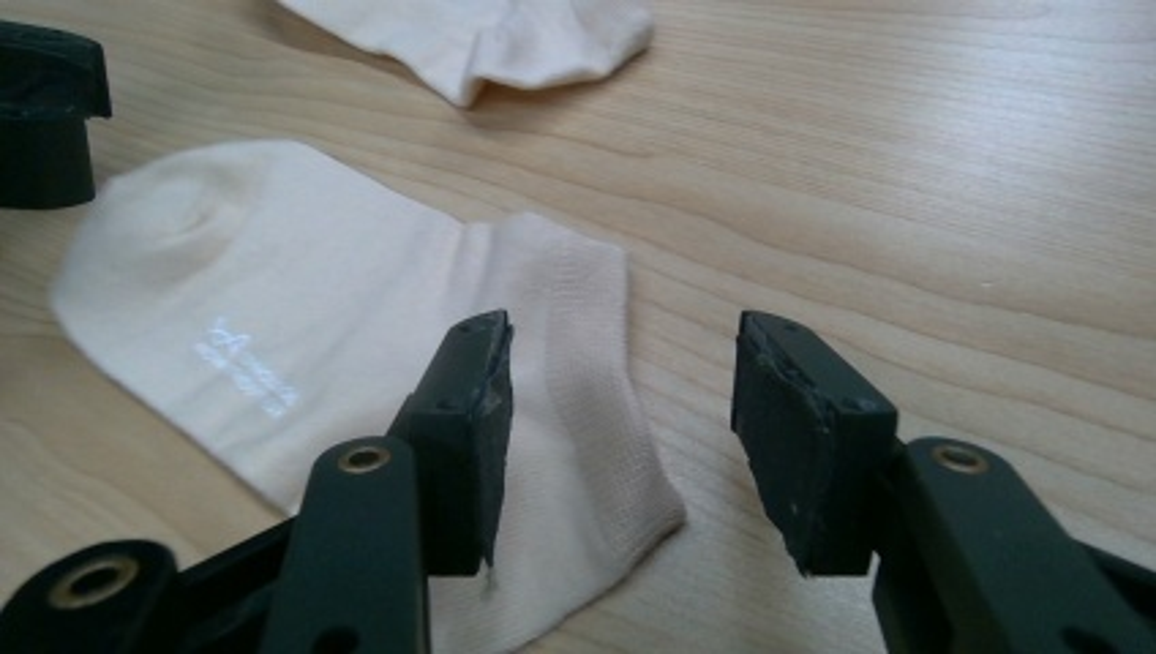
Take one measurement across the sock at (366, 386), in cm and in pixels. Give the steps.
Physical span ≈ 8.7 cm
Opposite edges: (271, 500), (504, 222)
Span in pixels = sqrt((504 - 271)^2 + (500 - 222)^2) = 363 px
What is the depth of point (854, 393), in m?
0.072
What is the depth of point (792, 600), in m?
0.103
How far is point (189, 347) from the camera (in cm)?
15.4
